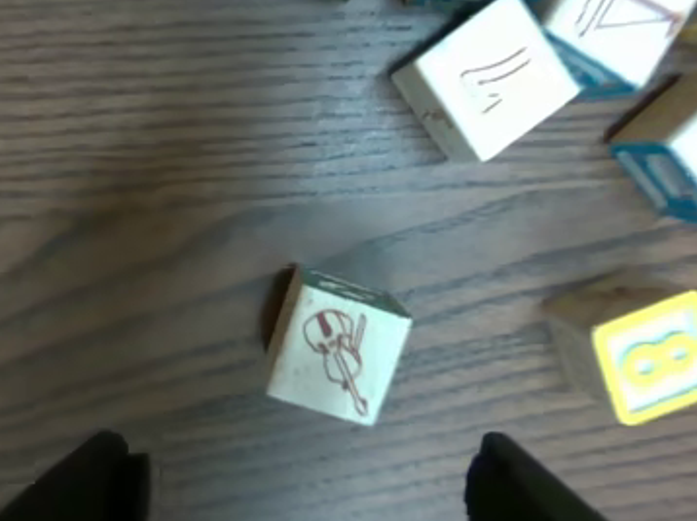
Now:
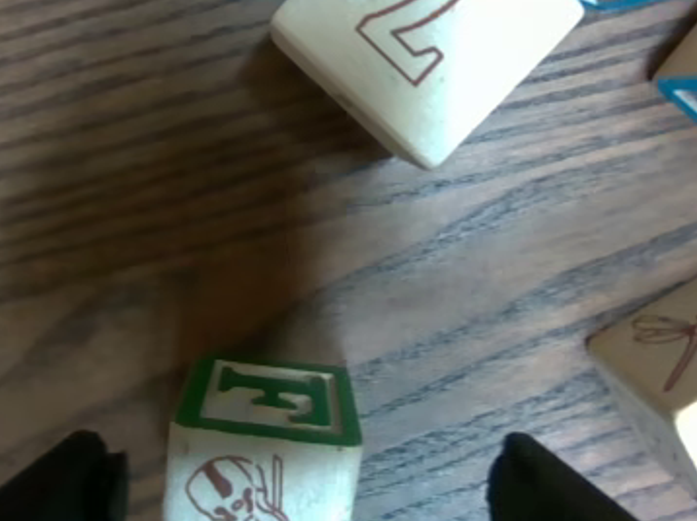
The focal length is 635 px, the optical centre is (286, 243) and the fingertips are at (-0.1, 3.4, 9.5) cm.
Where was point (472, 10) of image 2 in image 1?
[520, 79]
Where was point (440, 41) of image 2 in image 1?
[501, 92]
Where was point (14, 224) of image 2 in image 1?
[197, 156]
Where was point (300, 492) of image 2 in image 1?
[371, 342]
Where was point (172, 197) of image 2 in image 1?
[305, 158]
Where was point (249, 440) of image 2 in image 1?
[349, 303]
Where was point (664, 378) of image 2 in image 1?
[589, 315]
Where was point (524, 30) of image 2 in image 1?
[544, 96]
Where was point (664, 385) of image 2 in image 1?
[589, 319]
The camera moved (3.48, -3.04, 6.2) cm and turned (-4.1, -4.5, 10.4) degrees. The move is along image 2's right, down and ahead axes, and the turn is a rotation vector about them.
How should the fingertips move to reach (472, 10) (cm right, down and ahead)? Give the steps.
Match in image 1: (520, 79)
Lens distortion: small
With the camera's turn undone = (520, 79) rotated by (4.1, 4.5, -10.4) degrees = (545, -23)
Disparity in x = 545 - 472 = 73 px
Pixels from centre = 545 - 286 = 259 px
Depth = (focal length × move right - pixels from centre × move ahead) / disparity = (635 × 3.48 - 259 × 6.2) / 73 = (2209.8 - 1605.8) / 73 = 604 / 73 = 8.3 cm
Right of the camera = (x - centre x) × depth / focal length = (472 - 286) × 8.3 / 635 = 2.4 cm
Down from the camera = (y - centre y) × depth / focal length = (10 - 243) × 8.3 / 635 = -3.0 cm
From the fingertips = (right, down, depth) - fingertips = (2.4, -3.0, 8.3) - (-0.1, 3.4, 9.5) = (2.5, -6.4, -1.2) cm
If I closed now, would that point be between the fingertips? no
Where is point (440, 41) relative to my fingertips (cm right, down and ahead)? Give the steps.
Match in image 1: (501, 92)
Lens distortion: small
With the camera's turn undone = (501, 92) rotated by (4.1, 4.5, -10.4) degrees = (526, -5)
Disparity in x = 526 - 440 = 86 px
Pixels from centre = 526 - 286 = 240 px
Depth = (focal length × move right - pixels from centre × move ahead) / disparity = (635 × 3.48 - 240 × 6.2) / 86 = (2209.8 - 1488) / 86 = 721.8 / 86 = 8.4 cm
Right of the camera = (x - centre x) × depth / focal length = (440 - 286) × 8.4 / 635 = 2.0 cm
Down from the camera = (y - centre y) × depth / focal length = (41 - 243) × 8.4 / 635 = -2.7 cm
From the fingertips = (right, down, depth) - fingertips = (2.0, -2.7, 8.4) - (-0.1, 3.4, 9.5) = (2.1, -6.1, -1.1) cm
If I closed now, would that point be between the fingertips? no
